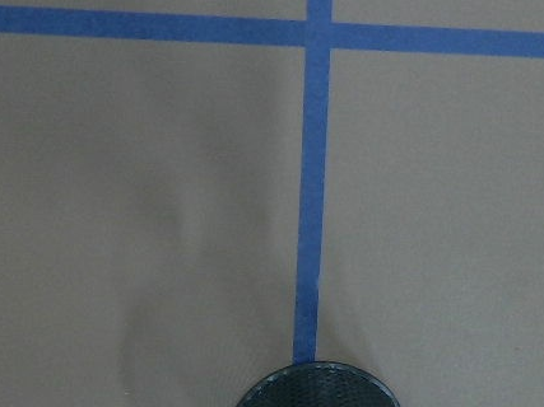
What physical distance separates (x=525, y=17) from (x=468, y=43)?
0.025 metres

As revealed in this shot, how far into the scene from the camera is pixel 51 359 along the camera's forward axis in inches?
10.14

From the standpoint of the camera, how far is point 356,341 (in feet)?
0.841

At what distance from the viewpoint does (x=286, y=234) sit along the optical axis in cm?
24.7

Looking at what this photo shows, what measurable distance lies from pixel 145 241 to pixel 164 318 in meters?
0.035

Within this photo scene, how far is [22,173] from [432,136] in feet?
0.542

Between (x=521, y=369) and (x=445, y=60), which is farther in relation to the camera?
(x=521, y=369)

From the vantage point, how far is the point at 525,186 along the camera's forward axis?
243 mm

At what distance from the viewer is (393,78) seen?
0.235 m

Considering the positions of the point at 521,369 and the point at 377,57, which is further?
the point at 521,369

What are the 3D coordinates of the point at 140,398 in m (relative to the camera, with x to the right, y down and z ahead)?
(-0.057, 0.085, 0.261)

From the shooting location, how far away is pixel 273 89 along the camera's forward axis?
236 mm

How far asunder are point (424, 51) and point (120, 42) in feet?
0.391

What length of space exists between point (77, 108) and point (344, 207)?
113 mm

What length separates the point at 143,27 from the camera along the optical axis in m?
0.232

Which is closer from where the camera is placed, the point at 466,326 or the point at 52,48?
the point at 52,48

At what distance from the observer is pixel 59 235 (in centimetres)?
24.7

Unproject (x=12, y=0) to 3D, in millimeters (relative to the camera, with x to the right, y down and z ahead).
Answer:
(-97, -76, 230)

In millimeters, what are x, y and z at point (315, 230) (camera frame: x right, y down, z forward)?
(18, 11, 247)

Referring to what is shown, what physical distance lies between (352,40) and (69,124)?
11.6 centimetres

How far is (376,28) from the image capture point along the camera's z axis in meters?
0.231
